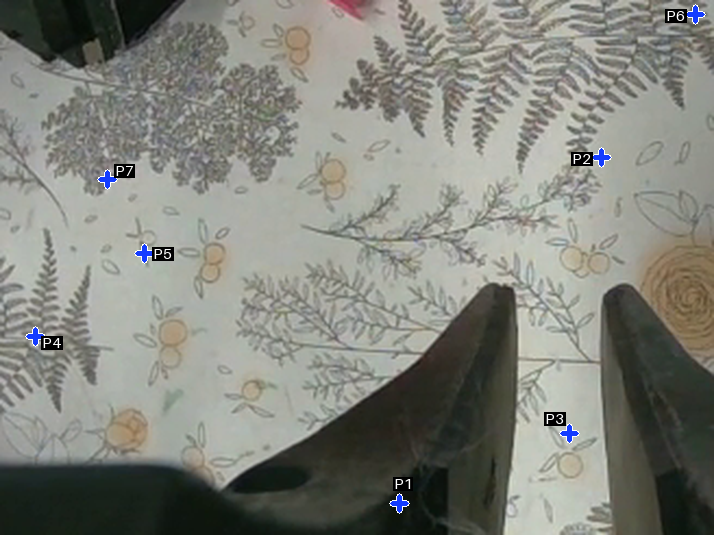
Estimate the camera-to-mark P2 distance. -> 35.2 cm
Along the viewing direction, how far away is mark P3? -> 35.1 cm
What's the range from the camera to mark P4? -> 44.2 cm
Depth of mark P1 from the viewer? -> 6.8 cm
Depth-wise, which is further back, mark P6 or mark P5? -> Mark P5
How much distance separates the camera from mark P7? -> 43.4 cm
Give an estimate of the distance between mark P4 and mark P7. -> 7.3 cm
